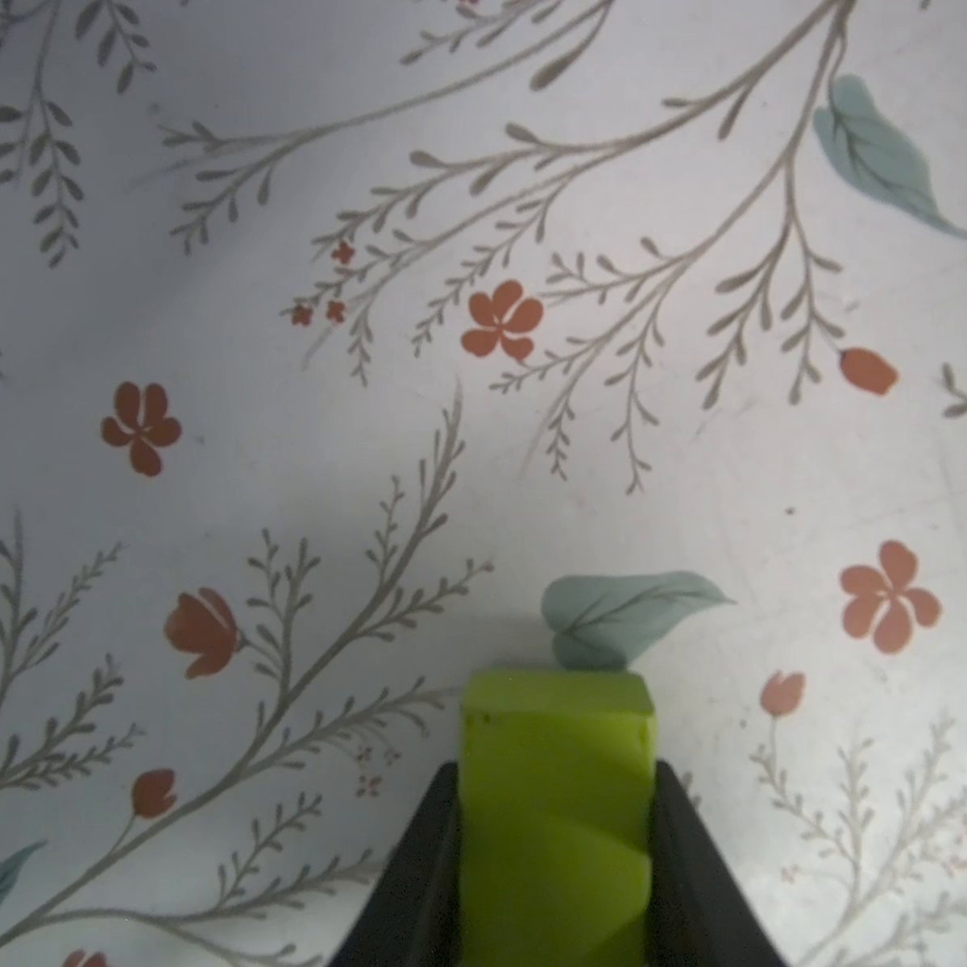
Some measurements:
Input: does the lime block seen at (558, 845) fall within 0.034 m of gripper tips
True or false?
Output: true
